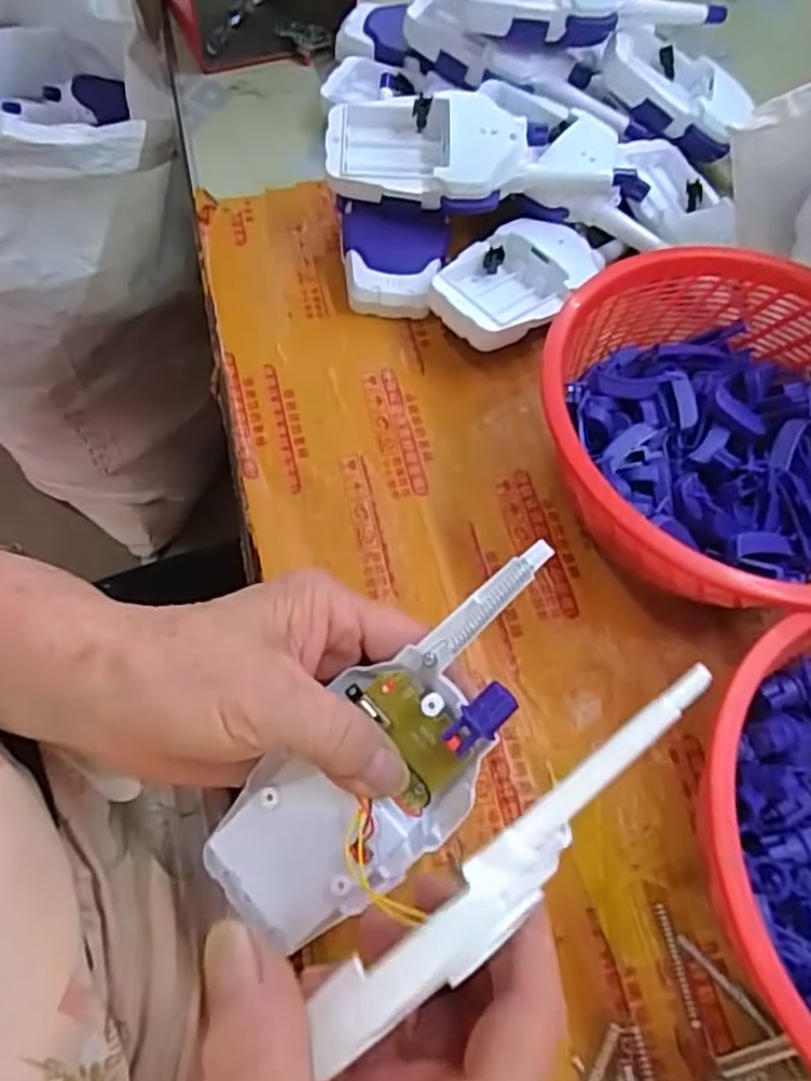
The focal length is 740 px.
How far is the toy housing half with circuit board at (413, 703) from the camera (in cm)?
26.0
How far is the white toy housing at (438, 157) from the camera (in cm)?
41.5
